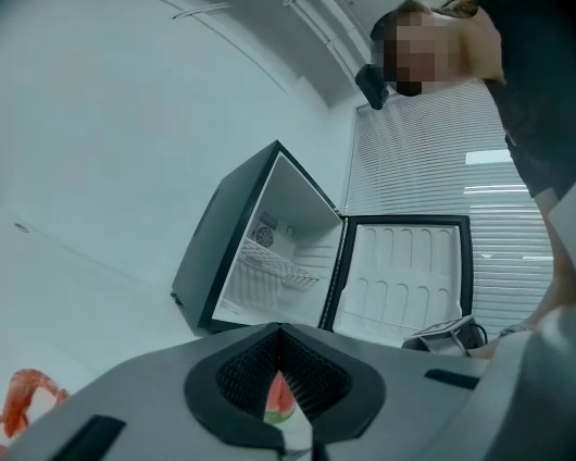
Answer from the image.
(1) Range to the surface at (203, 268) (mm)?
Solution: I'd estimate 327 mm.
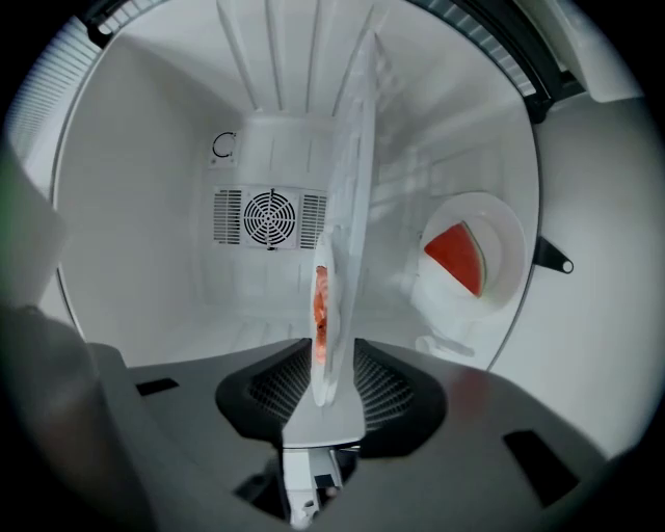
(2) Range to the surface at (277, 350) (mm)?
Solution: I'd estimate 82 mm.
